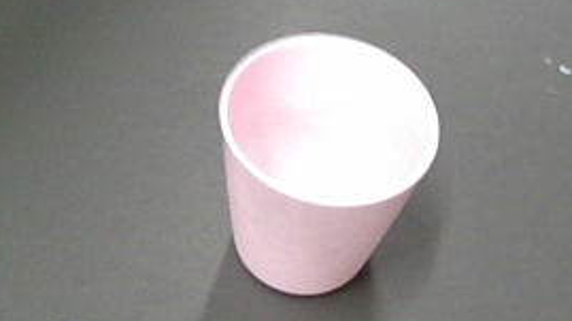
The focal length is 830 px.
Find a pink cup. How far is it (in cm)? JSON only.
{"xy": [328, 122], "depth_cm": 32.5}
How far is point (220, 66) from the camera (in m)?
0.40
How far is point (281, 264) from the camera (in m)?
0.30
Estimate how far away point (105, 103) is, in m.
0.37
